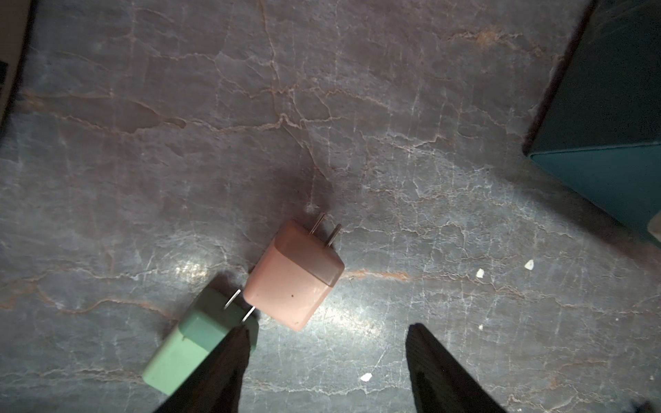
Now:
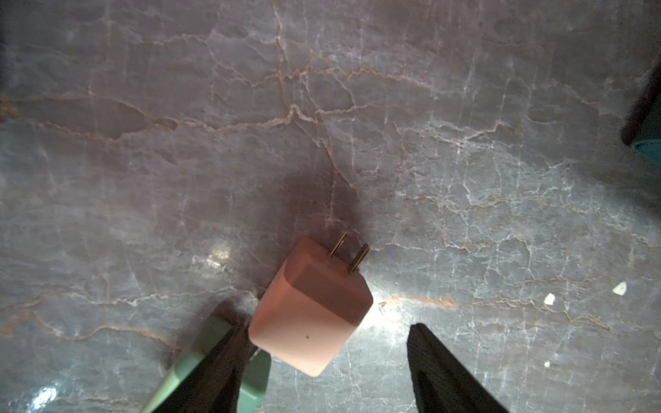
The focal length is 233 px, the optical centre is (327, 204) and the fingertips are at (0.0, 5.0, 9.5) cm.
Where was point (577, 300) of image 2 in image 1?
[500, 274]
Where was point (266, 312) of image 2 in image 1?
[259, 275]
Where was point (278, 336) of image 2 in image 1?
[268, 295]
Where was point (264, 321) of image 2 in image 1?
[256, 283]
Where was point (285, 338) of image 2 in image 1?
[274, 297]
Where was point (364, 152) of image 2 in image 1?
[337, 153]
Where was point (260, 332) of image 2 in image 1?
[253, 292]
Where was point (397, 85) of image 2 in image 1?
[363, 103]
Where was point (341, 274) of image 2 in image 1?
[320, 246]
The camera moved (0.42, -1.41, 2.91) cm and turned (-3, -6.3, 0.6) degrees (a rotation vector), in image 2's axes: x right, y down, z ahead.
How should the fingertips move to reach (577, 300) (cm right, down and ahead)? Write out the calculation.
Match in image 1: (500, 274)
Lens distortion: small
Without the rotation = (500, 274) rotated by (3, 6.3, -0.6) degrees = (541, 265)
Disparity in x = 541 - 577 = -36 px
Pixels from centre = 541 - 327 = 214 px
Depth = (focal length * move right - pixels from centre * move ahead) / disparity = (233 * 0.42 - 214 * 2.91) / (-36) = (97.86 - 622.74) / (-36) = -524.88 / (-36) = 14.6 cm
Right of the camera ≈ 15.8 cm
Down from the camera ≈ 5.7 cm
From the fingertips = (right, down, depth) - fingertips = (15.8, 5.7, 14.6) - (0.0, 5.0, 9.5) = (15.8, 0.7, 5.1) cm
Between the fingers? no
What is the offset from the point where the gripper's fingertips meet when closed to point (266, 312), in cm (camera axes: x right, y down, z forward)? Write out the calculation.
Match in image 1: (259, 275)
Lens distortion: small
Without the rotation = (259, 275) rotated by (3, 6.3, -0.6) degrees = (287, 261)
Disparity in y = 261 - 312 = -51 px
Pixels from centre = 261 - 204 = 57 px
Depth = (focal length * move down - pixels from centre * move ahead) / disparity = (233 * (-1.41) - 57 * 2.91) / (-51) = (-328.53 - 165.87) / (-51) = -494.4 / (-51) = 9.7 cm
Right of the camera ≈ -2.6 cm
Down from the camera ≈ 4.2 cm
From the fingertips = (right, down, depth) - fingertips = (-2.6, 4.2, 9.7) - (0.0, 5.0, 9.5) = (-2.6, -0.8, 0.2) cm
Between the fingers? maybe
